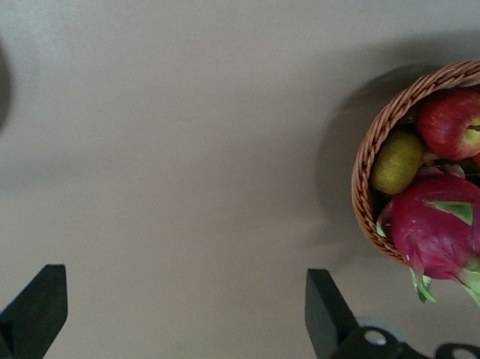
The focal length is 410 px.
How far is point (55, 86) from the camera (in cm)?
45.1
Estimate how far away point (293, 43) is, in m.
0.441
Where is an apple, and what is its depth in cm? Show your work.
Location: (457, 120)
Opposite edges: (456, 89), (456, 160)
Size in pixels = 160 − 89 = 71 px
Real size ≈ 7.1 cm
Distance = focal length × real size / size in pixels = 410 × 7.1 / 71 = 41.0 cm
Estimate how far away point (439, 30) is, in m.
0.440
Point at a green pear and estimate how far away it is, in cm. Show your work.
Location: (399, 160)
Opposite edges: (383, 191), (412, 133)
Size in pixels = √((412 − 383)² + (191 − 133)²) = 65 px
Real size ≈ 6.8 cm
Distance = focal length × real size / size in pixels = 410 × 6.8 / 65 = 42.9 cm
